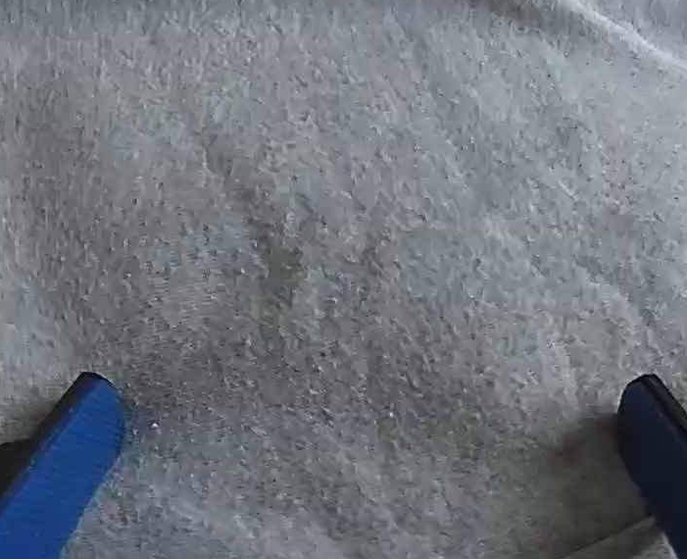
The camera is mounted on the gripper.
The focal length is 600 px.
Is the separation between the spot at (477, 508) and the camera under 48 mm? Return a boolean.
false
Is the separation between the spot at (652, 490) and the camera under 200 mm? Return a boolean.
true
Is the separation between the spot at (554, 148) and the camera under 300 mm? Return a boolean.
true
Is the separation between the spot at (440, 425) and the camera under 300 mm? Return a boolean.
true
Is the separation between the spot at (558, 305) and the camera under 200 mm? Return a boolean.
true
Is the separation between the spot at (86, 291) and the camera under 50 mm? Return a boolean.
false
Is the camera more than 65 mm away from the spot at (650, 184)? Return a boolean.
true
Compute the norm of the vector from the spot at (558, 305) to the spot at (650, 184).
61 mm
